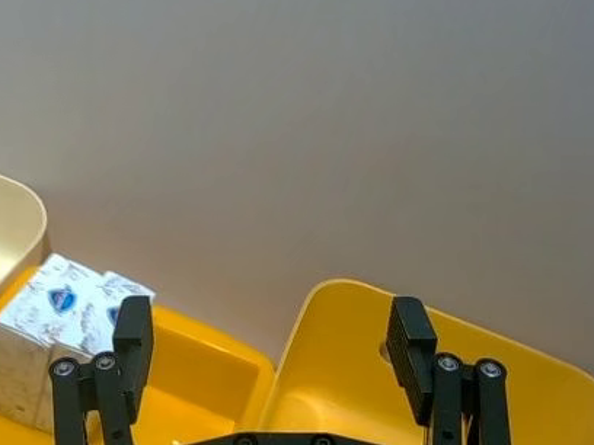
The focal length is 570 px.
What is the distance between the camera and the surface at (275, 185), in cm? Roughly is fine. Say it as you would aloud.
thirty-six centimetres

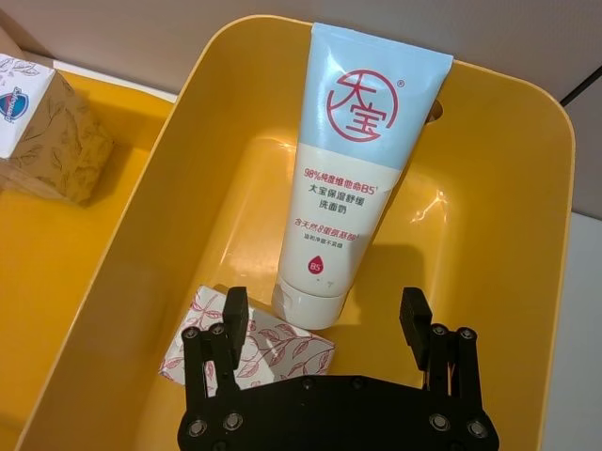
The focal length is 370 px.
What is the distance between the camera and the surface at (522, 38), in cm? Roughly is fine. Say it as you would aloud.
seventeen centimetres

